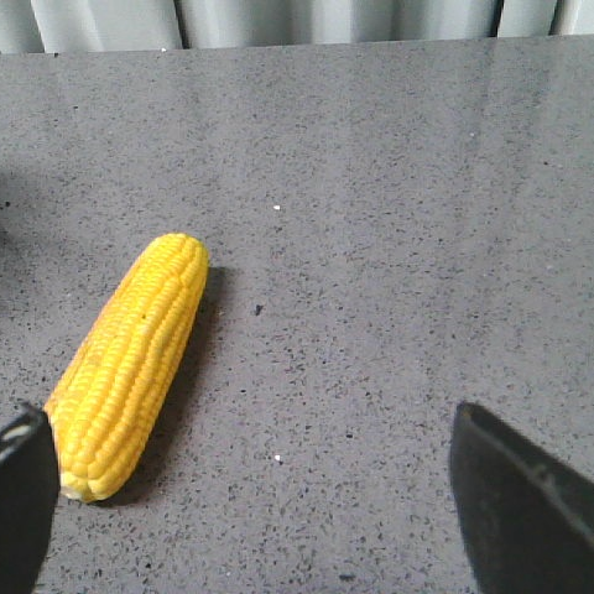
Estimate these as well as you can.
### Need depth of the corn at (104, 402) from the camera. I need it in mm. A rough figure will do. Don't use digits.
two hundred seventy-two millimetres

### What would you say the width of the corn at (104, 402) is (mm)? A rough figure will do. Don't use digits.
forty-seven millimetres

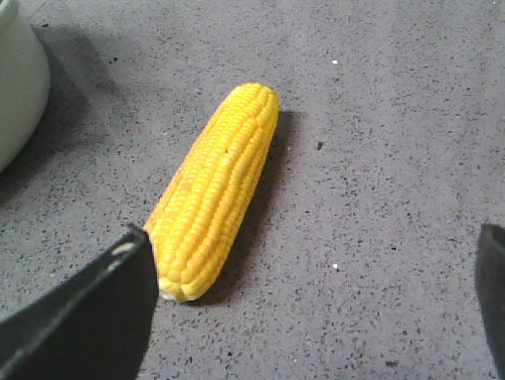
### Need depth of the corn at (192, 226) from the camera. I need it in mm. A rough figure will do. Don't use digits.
two hundred sixty-nine millimetres

